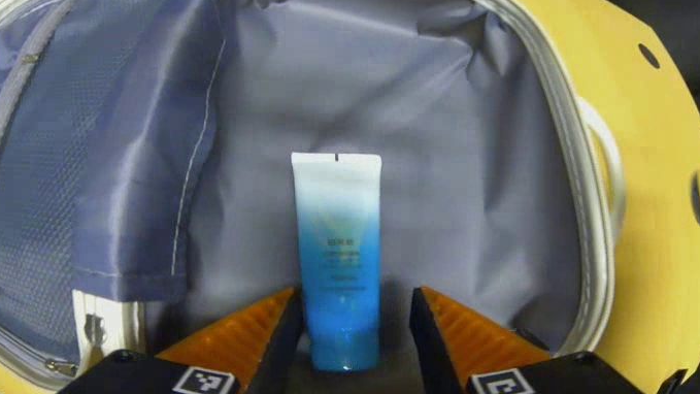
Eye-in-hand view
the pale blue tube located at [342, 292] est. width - 35 millimetres
